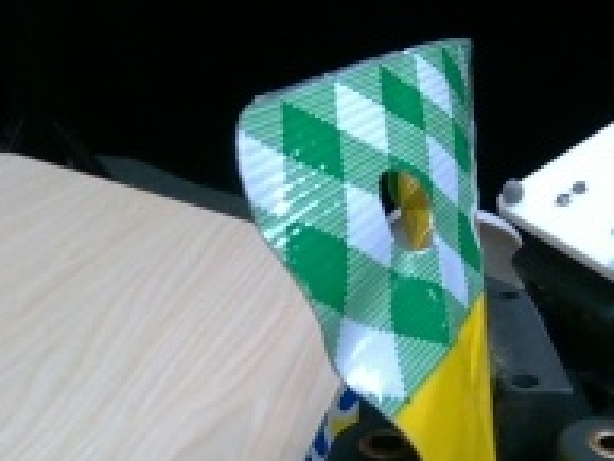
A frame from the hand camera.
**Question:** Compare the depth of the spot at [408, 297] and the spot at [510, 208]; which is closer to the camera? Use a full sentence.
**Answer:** Between the spot at [408, 297] and the spot at [510, 208], the one closer to the camera is the spot at [408, 297].

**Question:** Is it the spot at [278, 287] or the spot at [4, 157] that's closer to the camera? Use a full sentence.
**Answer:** Between the spot at [4, 157] and the spot at [278, 287], the nearer to the camera turns out to be the spot at [278, 287].

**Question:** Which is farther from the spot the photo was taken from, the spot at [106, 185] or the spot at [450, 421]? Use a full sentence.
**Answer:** Comparing the spot at [106, 185] with the spot at [450, 421], the object at greater depth is the spot at [106, 185].

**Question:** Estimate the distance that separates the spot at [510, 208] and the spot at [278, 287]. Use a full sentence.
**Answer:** The spot at [510, 208] and the spot at [278, 287] sit about 36.9 cm from each other.

